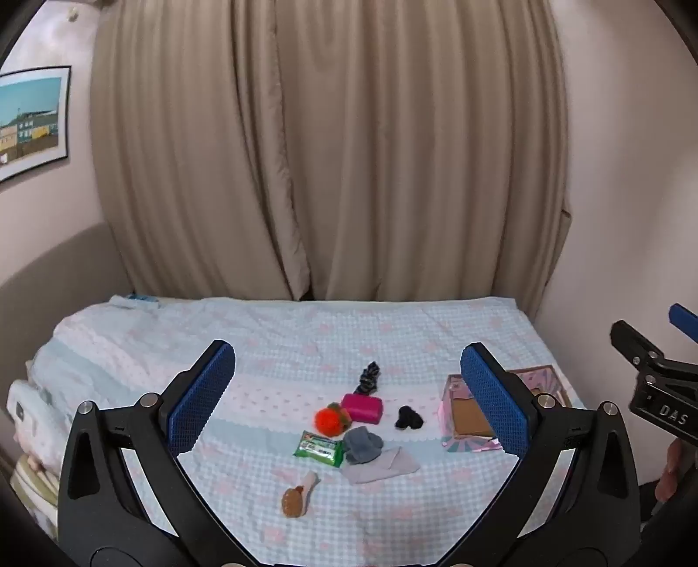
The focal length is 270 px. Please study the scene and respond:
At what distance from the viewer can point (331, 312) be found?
1029mm

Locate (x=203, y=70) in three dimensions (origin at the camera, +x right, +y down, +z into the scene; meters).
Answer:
(-0.536, -0.746, 0.663)

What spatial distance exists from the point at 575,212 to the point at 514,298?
19.87 inches

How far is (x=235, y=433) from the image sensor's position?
1.948ft

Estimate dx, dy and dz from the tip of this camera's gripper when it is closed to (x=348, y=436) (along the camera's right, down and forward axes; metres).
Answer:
(-0.002, 0.347, 0.413)

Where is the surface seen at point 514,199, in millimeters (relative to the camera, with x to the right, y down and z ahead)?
(671, -300, 913)

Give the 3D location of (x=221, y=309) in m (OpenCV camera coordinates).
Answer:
(-0.563, 0.159, 1.079)

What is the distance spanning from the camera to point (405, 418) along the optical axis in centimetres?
61.8

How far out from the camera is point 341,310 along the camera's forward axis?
1030 millimetres

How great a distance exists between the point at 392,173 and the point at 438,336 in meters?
0.598

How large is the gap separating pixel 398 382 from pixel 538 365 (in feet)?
1.712

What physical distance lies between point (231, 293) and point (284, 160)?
594 mm

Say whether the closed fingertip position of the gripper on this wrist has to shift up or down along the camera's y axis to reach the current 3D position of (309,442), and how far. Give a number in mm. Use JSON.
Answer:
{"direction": "down", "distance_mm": 385}

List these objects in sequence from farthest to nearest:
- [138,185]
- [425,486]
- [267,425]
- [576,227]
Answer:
[138,185] → [576,227] → [267,425] → [425,486]

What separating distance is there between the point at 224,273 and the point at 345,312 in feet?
1.712

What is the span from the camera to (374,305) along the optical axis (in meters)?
1.041

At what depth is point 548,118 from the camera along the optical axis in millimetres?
687

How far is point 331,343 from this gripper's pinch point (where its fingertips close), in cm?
81.3

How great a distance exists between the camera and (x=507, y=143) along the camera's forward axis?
0.771m

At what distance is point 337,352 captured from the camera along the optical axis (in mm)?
885

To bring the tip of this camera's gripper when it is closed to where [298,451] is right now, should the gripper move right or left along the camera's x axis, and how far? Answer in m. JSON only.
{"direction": "left", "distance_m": 0.128}

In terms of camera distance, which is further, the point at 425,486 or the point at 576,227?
the point at 576,227

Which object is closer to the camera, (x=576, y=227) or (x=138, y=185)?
(x=576, y=227)

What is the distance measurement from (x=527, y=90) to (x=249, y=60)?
1.025m

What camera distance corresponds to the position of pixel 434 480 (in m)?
0.472

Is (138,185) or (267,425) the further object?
(138,185)

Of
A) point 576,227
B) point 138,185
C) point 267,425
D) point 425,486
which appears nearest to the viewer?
point 425,486
